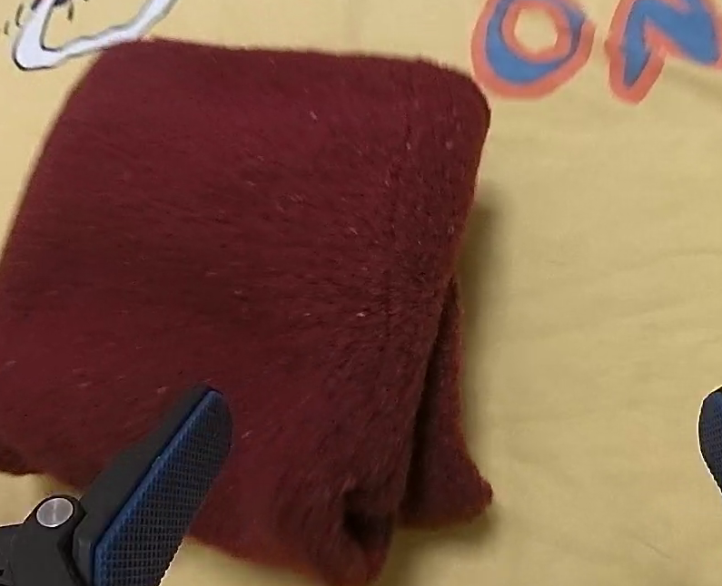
How far away does the point at (572,424) sit from the point where this was shot? A rough figure will do. Reply in plain English. I'd estimate 22 centimetres.
Report the point-to-point distance between the point at (37,261) and the point at (608,494). A rough figure will do. Reply in plain English. Estimated: 28 centimetres.
distance the point at (530,519) and the point at (540,395)
A rough figure will do. Reply in plain English. 5 centimetres
the point at (37,261) further from lens than the point at (608,494) yes
The point at (530,519) — depth? A rough figure will do. Reply in plain English. It's roughly 21 centimetres from the lens.
How far into the scene is the point at (540,395), counting from the camera? A rough figure will do. Reply in plain English. Estimated at 23 centimetres.
